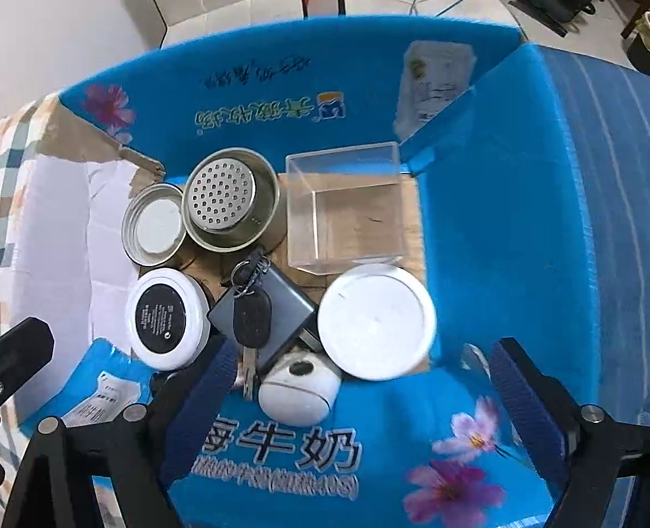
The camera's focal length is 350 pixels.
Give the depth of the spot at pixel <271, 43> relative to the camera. About 16.2 cm
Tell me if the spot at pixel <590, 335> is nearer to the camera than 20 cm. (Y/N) Y
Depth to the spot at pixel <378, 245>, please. About 23.1 cm
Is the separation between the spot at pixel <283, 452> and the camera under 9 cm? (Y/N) N
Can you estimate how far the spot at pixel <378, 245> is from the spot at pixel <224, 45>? About 16.2 cm
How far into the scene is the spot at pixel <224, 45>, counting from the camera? About 16.3 cm
